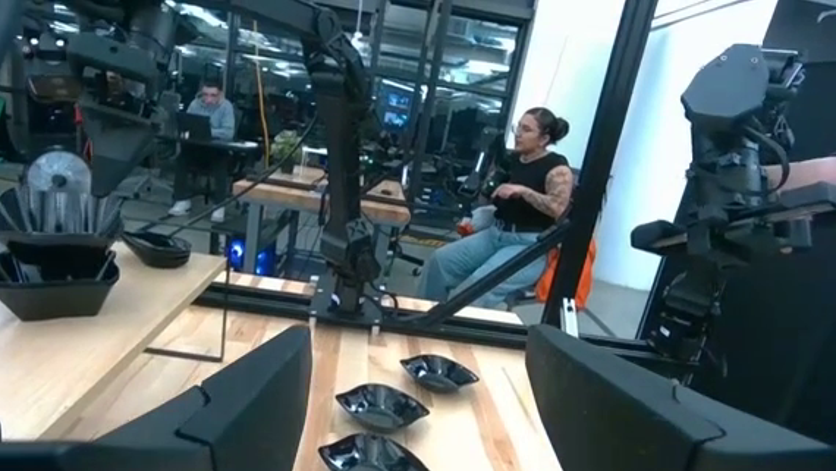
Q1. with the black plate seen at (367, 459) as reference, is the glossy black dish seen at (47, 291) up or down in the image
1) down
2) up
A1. 2)

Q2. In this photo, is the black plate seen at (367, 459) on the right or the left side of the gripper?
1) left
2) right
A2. 1)

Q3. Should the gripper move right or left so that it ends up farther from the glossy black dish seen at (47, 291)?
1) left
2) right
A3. 2)

